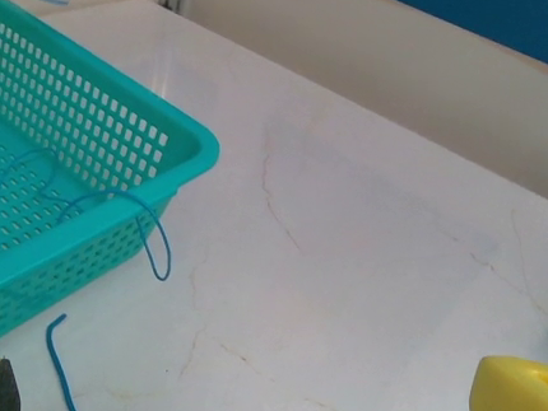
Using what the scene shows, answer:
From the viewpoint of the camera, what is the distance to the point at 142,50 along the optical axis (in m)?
0.65

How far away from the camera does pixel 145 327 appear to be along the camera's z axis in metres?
0.33

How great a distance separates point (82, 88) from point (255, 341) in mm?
232

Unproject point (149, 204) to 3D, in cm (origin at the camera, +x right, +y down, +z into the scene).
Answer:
(-6.8, -0.1, 27.0)

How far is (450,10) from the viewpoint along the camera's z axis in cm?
65.0

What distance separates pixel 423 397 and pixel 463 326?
0.09 meters

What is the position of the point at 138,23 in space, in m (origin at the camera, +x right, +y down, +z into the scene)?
(-0.197, -0.264, 0.708)

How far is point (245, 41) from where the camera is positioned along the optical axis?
0.82 m

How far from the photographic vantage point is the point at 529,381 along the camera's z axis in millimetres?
82

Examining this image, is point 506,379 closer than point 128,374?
Yes

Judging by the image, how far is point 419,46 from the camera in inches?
27.04

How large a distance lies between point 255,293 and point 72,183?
177mm

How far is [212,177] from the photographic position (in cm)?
47.6

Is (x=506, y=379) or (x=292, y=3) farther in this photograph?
(x=292, y=3)

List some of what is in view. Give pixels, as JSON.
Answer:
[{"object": "draped blue cable", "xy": [168, 255]}]

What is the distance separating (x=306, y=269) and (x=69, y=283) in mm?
189

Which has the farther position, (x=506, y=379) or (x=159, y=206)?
(x=159, y=206)

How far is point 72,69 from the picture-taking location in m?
0.38
